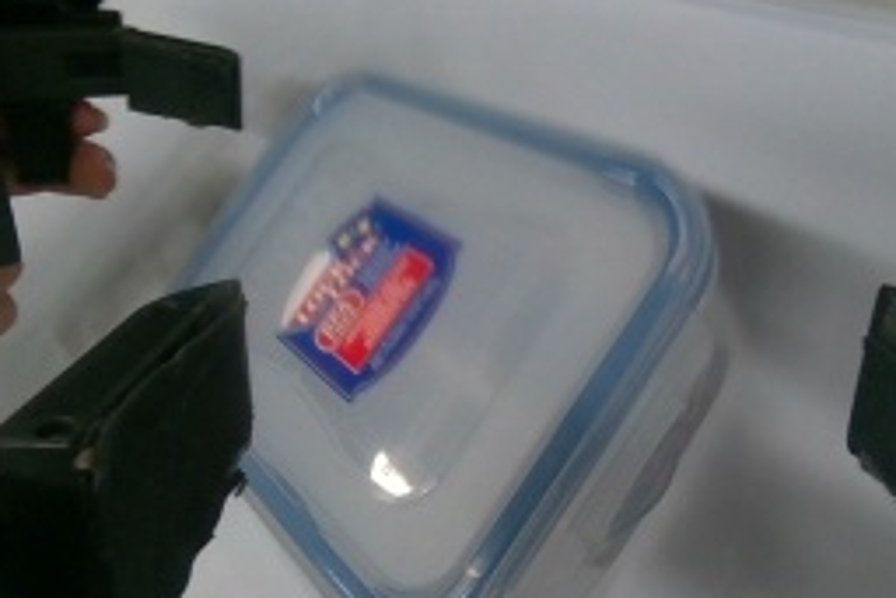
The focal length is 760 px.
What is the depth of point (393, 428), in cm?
13.4
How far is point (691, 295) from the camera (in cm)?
12.0
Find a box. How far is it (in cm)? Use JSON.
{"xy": [470, 358], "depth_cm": 13.2}
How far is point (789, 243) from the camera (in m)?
0.164
